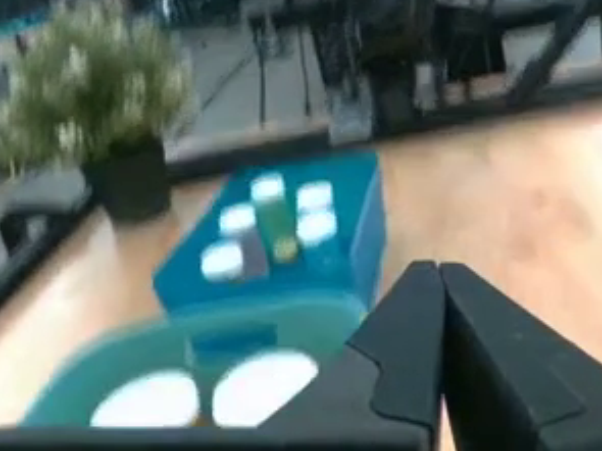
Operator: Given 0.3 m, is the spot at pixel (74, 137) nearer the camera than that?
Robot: No
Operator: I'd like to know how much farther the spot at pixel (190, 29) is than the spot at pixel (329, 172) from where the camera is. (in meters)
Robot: 4.079 m
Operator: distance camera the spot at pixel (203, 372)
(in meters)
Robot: 0.341 m
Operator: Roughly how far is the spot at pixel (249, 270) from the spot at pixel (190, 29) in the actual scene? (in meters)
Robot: 4.415 m
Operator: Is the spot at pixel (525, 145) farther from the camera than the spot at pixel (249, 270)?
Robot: Yes
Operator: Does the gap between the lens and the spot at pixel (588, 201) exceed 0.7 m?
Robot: No
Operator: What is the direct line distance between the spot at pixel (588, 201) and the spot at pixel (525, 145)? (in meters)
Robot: 0.154 m
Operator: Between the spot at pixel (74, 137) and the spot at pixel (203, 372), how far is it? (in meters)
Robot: 0.349 m
